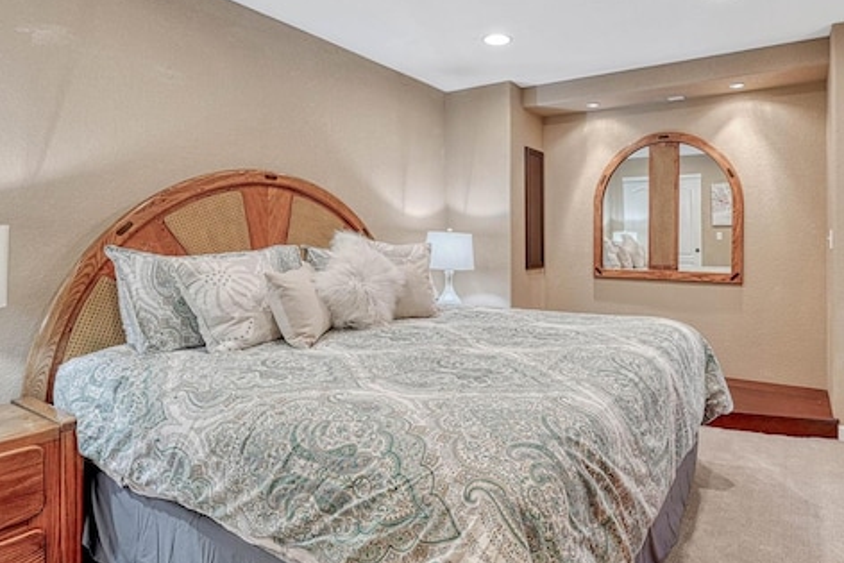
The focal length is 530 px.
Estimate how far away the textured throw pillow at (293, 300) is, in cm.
228.5
